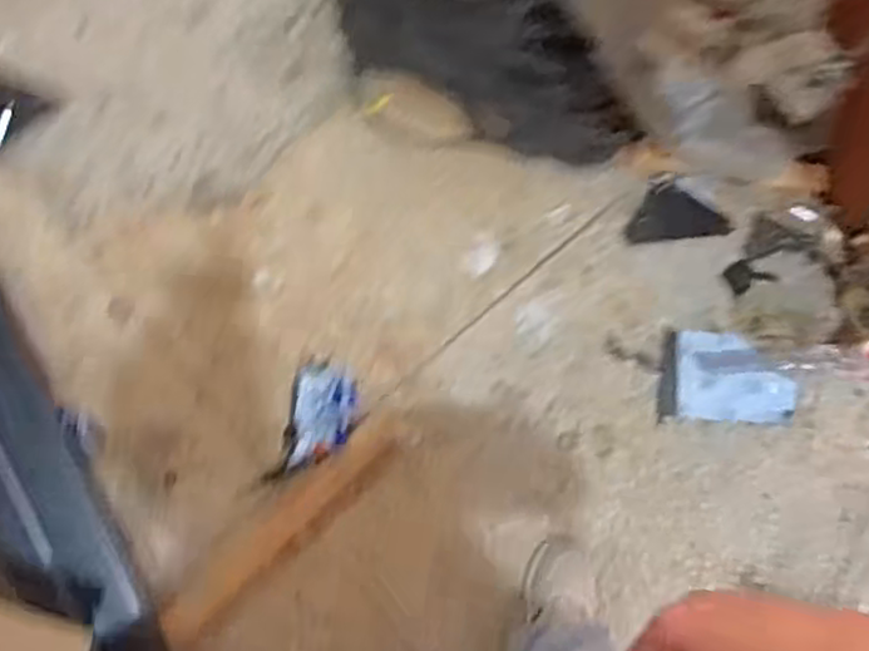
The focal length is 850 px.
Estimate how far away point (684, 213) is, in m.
1.428
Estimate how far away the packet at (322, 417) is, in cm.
133.3
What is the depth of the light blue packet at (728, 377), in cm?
144.0
